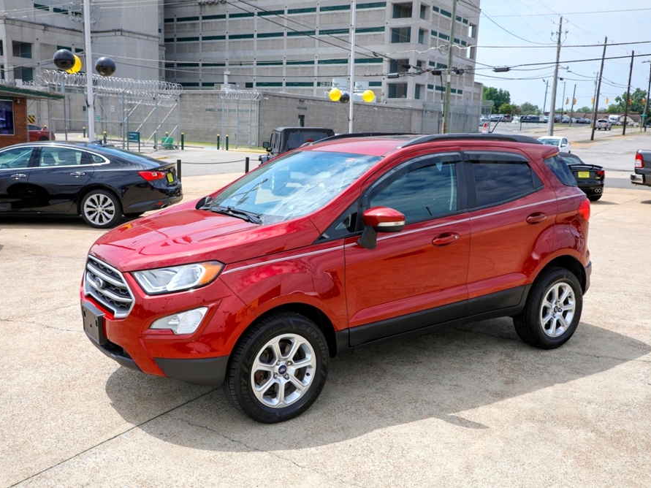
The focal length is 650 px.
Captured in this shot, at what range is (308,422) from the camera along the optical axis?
4065 millimetres

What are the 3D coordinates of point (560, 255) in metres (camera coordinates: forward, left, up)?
(5.34, -1.93, -0.09)

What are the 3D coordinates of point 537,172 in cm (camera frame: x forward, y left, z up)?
(539, -176, 60)

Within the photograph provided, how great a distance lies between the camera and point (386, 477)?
3.46 m

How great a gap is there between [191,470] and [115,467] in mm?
420

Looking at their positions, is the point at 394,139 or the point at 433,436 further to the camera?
the point at 394,139

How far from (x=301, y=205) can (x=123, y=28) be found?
3046 inches

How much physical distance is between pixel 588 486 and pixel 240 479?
183cm

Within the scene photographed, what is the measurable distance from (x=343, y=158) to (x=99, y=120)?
39.0 meters

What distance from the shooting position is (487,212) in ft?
16.2

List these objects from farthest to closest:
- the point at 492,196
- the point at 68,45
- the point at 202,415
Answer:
the point at 68,45 > the point at 492,196 > the point at 202,415

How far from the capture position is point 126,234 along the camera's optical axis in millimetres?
4461

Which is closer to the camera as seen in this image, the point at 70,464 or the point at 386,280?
the point at 70,464

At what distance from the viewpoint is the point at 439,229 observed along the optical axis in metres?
4.64

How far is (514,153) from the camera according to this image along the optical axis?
17.4ft

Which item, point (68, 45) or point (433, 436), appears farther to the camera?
point (68, 45)

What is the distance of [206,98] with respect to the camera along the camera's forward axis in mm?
48755

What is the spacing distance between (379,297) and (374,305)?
7 cm

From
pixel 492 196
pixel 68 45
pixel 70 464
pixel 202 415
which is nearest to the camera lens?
pixel 70 464

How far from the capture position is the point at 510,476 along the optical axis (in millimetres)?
3502

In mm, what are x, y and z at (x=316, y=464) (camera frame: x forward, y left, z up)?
(3576, 49, -1221)

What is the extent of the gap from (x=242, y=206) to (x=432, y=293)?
1.51 metres

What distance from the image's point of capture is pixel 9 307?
6.22 m
